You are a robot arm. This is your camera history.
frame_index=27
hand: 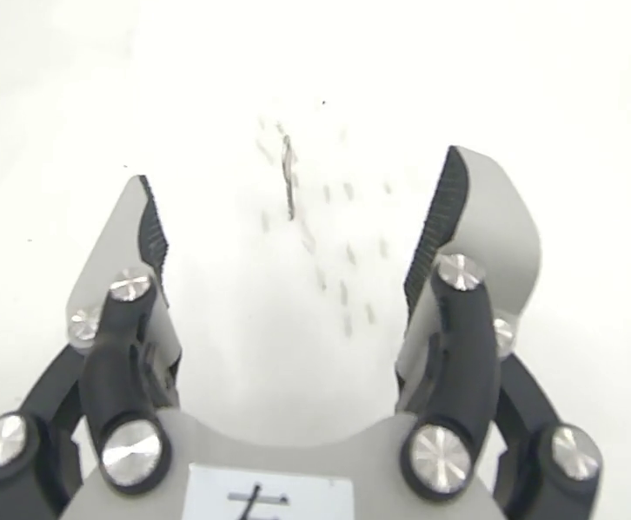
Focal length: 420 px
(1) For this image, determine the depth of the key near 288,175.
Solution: 7.3 inches.
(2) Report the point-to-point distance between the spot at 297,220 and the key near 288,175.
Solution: 0.9 inches.
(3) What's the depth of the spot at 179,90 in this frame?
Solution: 8.1 inches.
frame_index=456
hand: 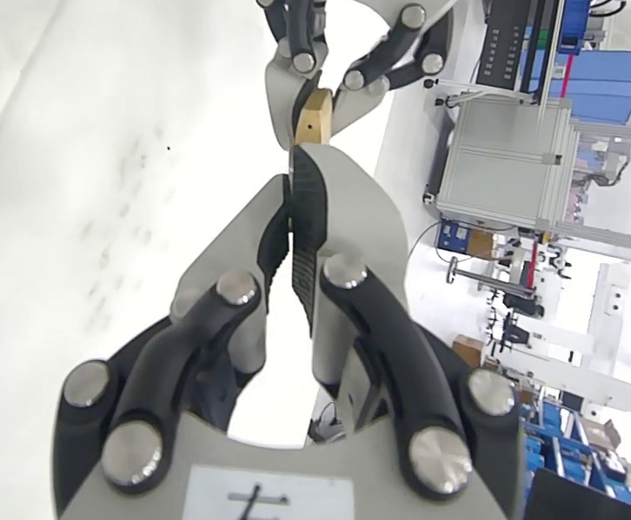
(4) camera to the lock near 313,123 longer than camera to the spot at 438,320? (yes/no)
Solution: No.
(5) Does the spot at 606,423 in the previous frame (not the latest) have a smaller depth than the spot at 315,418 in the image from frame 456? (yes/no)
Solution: Yes.
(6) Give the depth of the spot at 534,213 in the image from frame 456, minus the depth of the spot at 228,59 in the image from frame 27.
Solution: 107.1 inches.
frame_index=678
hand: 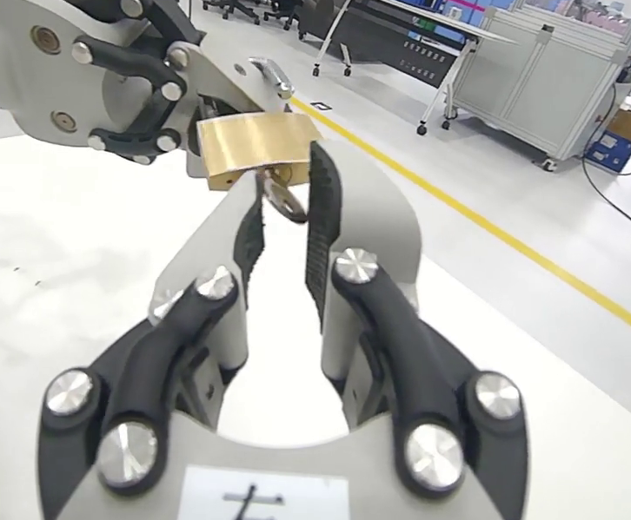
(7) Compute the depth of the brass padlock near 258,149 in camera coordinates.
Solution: 5.5 inches.
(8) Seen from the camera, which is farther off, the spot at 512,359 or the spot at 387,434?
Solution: The spot at 512,359.
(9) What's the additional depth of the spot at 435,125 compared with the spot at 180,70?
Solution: 110.4 inches.
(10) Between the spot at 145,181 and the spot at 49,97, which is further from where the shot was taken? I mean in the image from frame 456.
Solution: The spot at 145,181.
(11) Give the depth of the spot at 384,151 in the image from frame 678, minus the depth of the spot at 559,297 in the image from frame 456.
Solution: -133.3 inches.
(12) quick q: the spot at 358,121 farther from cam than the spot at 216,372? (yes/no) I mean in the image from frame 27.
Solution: Yes.
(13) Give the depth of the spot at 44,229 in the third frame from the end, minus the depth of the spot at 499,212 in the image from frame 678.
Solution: -77.3 inches.
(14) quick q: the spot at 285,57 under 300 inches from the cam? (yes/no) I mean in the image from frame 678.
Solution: Yes.
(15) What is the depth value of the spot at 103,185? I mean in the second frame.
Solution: 8.2 inches.
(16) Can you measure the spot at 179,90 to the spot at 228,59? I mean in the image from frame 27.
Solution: 1.3 inches.
